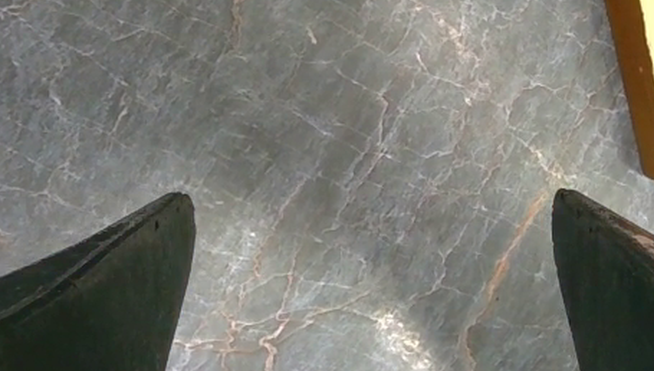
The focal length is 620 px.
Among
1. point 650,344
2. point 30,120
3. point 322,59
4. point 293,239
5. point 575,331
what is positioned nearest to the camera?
point 650,344

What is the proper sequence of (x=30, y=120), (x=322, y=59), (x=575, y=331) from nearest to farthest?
(x=575, y=331) → (x=30, y=120) → (x=322, y=59)

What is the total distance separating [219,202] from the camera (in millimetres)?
225

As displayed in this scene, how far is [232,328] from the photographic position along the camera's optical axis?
0.804 feet

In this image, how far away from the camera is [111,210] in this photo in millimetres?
214

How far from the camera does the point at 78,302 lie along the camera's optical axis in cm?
9.6

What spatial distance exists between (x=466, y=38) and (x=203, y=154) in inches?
4.28

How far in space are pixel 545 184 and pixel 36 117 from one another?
0.672 ft

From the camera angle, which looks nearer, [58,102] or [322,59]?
[58,102]

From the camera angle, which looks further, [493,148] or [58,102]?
[493,148]

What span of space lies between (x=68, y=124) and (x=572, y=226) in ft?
0.499

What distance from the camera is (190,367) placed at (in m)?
0.245

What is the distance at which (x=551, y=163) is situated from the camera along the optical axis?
0.893 ft

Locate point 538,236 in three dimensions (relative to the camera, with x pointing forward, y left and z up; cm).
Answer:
(28.5, -9.8, -2.4)

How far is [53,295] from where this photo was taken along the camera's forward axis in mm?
90

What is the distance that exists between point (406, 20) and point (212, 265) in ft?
0.374

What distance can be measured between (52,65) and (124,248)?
105 mm

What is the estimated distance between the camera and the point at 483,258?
0.910 feet

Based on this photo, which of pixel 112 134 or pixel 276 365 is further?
pixel 276 365

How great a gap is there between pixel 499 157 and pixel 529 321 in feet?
0.299

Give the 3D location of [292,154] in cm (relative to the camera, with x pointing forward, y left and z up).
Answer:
(22.8, 1.2, 1.2)

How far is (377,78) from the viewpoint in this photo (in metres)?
0.229

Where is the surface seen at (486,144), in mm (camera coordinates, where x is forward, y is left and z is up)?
(256, -67, 17)
